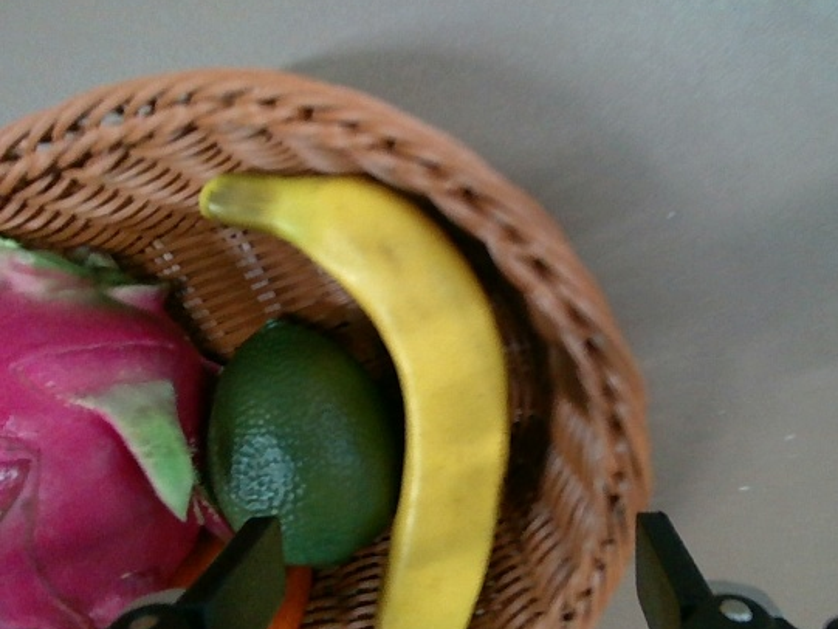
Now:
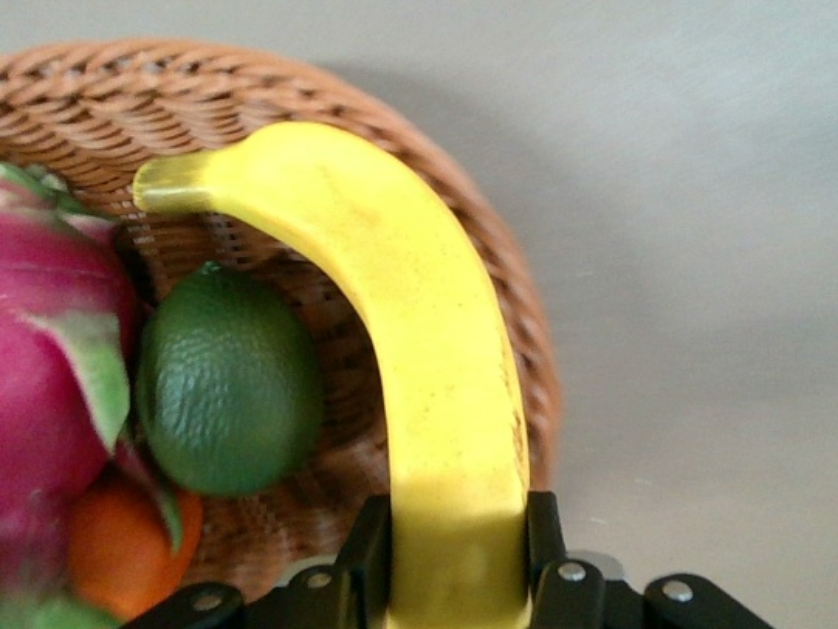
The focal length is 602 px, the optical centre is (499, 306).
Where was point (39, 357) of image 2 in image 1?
[94, 438]
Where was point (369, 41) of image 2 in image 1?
[364, 23]
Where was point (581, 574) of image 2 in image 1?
on the gripper
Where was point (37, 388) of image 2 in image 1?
[99, 470]
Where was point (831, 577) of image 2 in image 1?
out of view
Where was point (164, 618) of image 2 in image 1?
on the gripper
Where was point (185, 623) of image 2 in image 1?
on the gripper
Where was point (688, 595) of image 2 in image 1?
on the gripper
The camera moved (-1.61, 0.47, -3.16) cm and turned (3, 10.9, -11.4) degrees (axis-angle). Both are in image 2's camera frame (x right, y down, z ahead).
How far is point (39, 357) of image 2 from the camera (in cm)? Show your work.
Same point in image 1: (94, 438)
Lens distortion: small
Corrected for the turn = (94, 438) rotated by (-3, -10.9, 11.4) degrees = (-132, 386)
Parallax in x = -132 - 39 = -171 px
Pixels from centre = -132 - 499 = -631 px
Depth = (focal length × move right - pixels from centre × move ahead) / parallax = (602 × (-1.61) - (-631) × (-3.16)) / (-171) = (-969.22 - 1993.96) / (-171) = -2963.18 / (-171) = 17.3 cm
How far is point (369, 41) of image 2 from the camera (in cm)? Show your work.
Same point in image 1: (364, 23)
Lens distortion: small
Corrected for the turn = (364, 23) rotated by (-3, -10.9, 11.4) degrees = (302, 14)
Parallax in x = 302 - 369 = -67 px
Pixels from centre = 302 - 499 = -197 px
Depth = (focal length × move right - pixels from centre × move ahead) / parallax = (602 × (-1.61) - (-197) × (-3.16)) / (-67) = (-969.22 - 622.52) / (-67) = -1591.74 / (-67) = 23.8 cm
